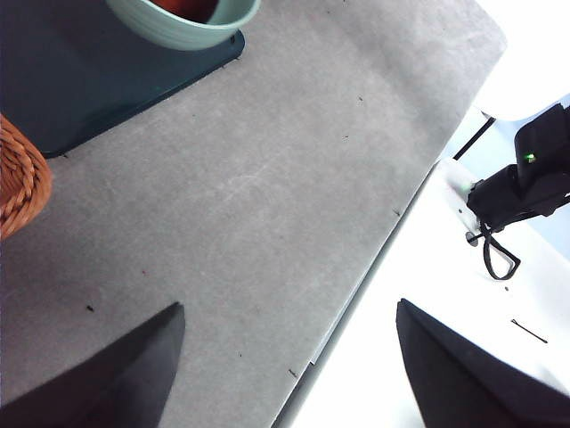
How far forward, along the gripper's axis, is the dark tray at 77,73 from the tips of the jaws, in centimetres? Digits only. 26.5
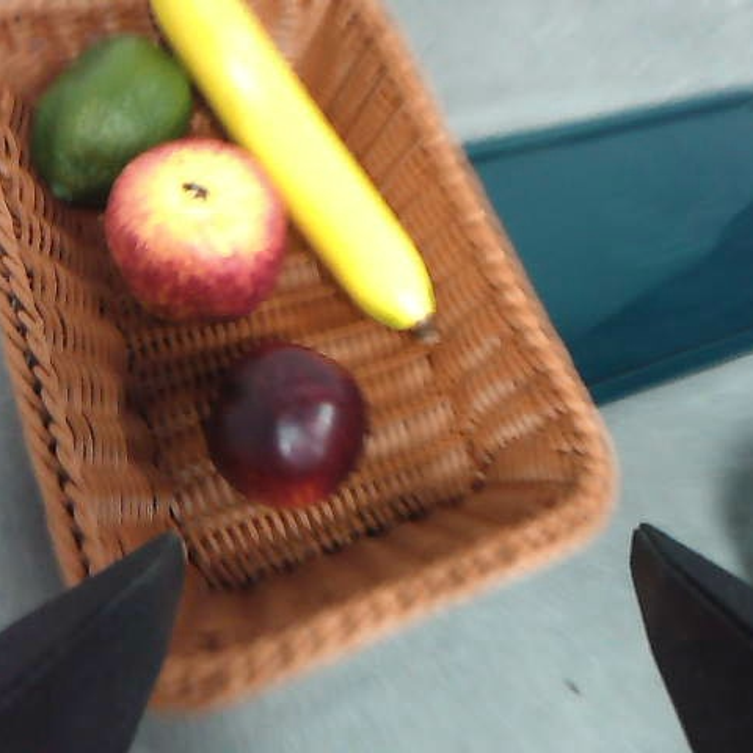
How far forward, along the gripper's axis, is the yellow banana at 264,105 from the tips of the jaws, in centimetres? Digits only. 22.4
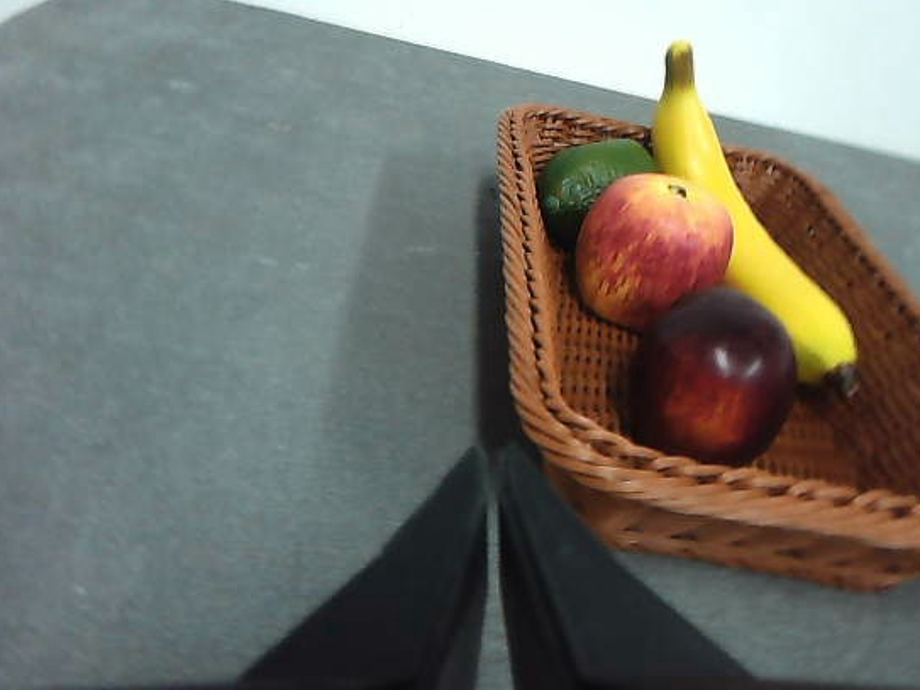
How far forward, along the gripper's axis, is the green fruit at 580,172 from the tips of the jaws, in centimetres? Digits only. 28.8
